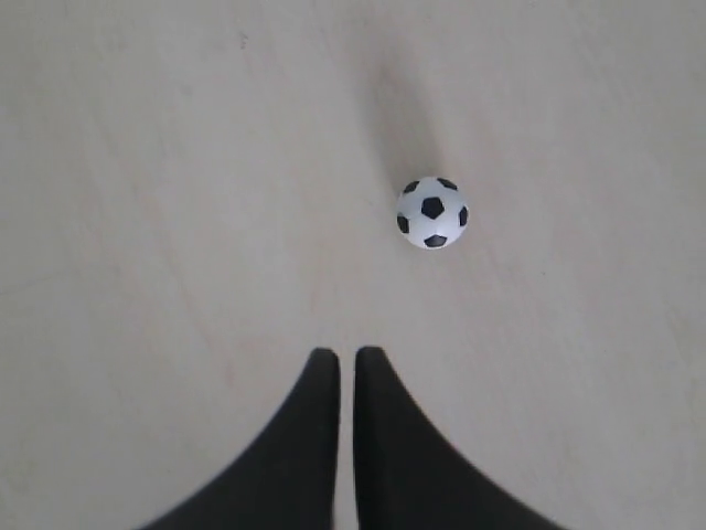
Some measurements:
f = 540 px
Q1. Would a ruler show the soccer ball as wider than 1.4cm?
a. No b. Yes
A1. b.

